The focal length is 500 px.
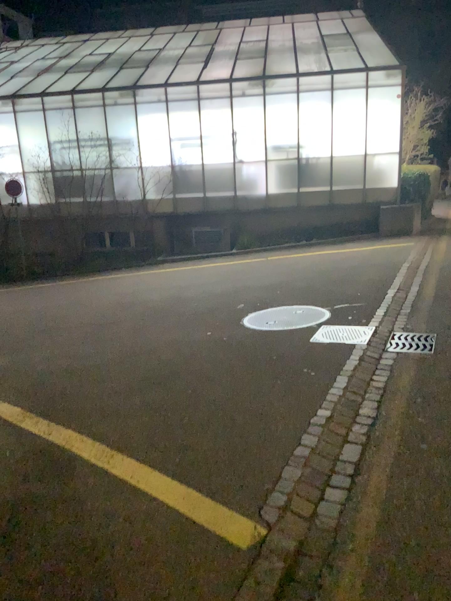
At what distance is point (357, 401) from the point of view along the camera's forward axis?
11.0 feet

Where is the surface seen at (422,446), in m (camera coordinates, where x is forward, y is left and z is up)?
(2.77, -1.10, -0.84)

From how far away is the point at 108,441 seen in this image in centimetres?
307

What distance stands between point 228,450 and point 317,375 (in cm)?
122

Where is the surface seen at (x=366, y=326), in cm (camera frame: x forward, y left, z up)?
(489, -139, -32)

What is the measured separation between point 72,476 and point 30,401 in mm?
1374

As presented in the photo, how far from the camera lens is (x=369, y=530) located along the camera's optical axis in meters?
2.16

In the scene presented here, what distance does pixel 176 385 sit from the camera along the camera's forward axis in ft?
12.8

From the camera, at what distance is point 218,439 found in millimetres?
2959

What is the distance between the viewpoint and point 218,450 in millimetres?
2824

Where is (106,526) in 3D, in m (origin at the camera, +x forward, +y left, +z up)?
(2.25, 0.53, -1.04)

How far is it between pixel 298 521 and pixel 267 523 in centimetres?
14

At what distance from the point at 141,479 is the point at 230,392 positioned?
45.4 inches

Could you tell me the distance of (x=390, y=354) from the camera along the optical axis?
4.19 m

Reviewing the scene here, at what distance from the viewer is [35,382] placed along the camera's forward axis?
4312 millimetres

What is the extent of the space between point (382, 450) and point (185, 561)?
1.29 meters

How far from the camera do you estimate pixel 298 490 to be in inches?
96.1
